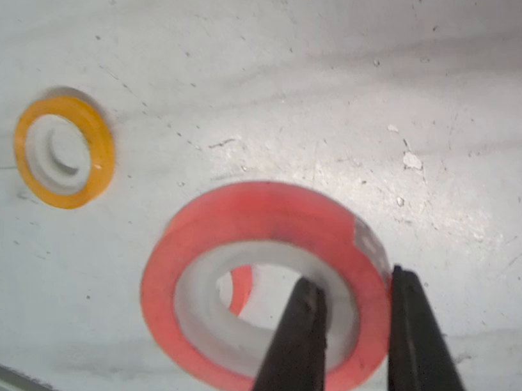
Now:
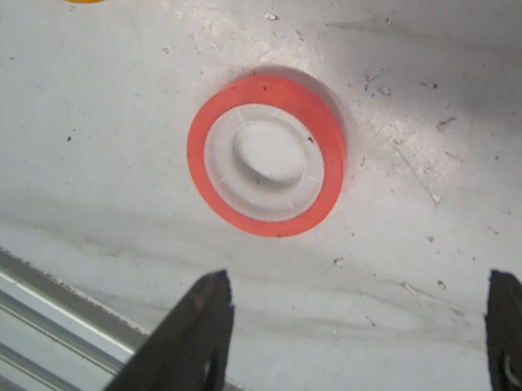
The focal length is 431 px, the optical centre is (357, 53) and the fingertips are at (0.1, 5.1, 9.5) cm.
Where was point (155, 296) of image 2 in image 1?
out of view
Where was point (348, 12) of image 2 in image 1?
[220, 168]
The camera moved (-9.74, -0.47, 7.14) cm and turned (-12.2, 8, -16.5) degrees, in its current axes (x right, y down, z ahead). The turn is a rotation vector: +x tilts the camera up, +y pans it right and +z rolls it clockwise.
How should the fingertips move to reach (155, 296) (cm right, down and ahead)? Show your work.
Match in image 1: out of view, so can't triangulate
Depth: about 17.0 cm
Right of the camera: about -8.0 cm
Down from the camera: about 9.0 cm
Offset = (right, down, depth) - fingertips = (-8.0, 9.0, 17.0) - (0.1, 5.1, 9.5) = (-8.1, 3.9, 7.5) cm
If I closed now, would that point be between the fingertips? no
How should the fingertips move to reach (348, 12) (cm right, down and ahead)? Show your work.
Match in image 1: (220, 168)
Lens distortion: small
Corrected for the turn = (220, 168) rotated by (12.2, -8, 16.5) degrees = (140, 25)
Disparity in x = 140 - 348 = -208 px
Pixels from centre = 140 - 357 = -217 px
Depth = (focal length * move right - pixels from centre * move ahead) / disparity = (431 * (-9.74) - (-217) * 7.14) / (-208) = (-4197.94 - (-1549.38)) / (-208) = -2648.56 / (-208) = 12.7 cm
Right of the camera = (x - centre x) * depth / focal length = (348 - 357) * 12.7 / 431 = -0.3 cm
Down from the camera = (y - centre y) * depth / focal length = (12 - 53) * 12.7 / 431 = -1.2 cm
Offset = (right, down, depth) - fingertips = (-0.3, -1.2, 12.7) - (0.1, 5.1, 9.5) = (-0.4, -6.3, 3.2) cm
If I closed now, would that point be between the fingertips? no
